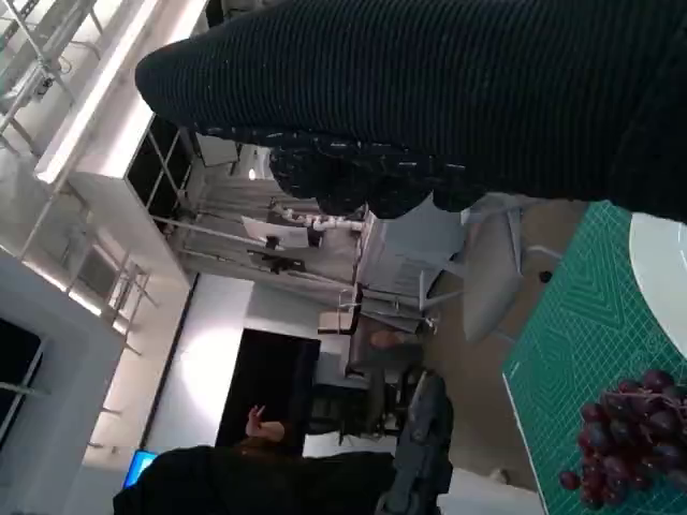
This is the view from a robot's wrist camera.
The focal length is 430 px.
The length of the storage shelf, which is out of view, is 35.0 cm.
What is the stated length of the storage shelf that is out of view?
35.0 cm

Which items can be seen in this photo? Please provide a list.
Grapes, white plate, green mat, chair, black gripper

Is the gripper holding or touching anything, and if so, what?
The gripper does not appear to be holding or touching any object.

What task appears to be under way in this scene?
Possibly handling food on a table

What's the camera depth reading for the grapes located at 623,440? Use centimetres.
34.5 centimetres

